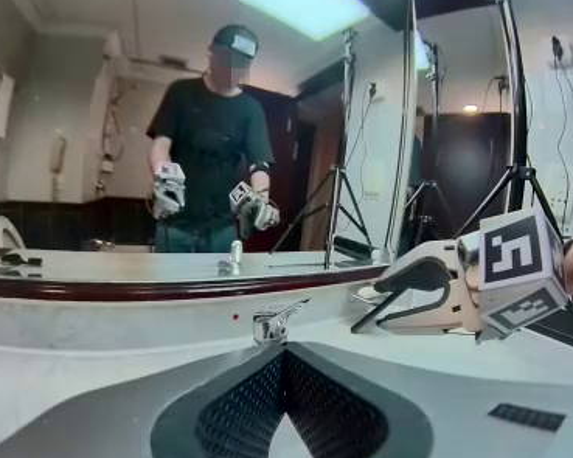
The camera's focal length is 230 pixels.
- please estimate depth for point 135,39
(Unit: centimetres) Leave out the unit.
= 124.6
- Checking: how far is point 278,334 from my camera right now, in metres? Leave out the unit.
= 0.338
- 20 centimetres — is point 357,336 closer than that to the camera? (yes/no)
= No
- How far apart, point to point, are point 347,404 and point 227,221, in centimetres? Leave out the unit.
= 102.4
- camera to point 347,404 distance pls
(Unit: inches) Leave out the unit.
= 2.6
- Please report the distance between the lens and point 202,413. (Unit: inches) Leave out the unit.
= 2.2
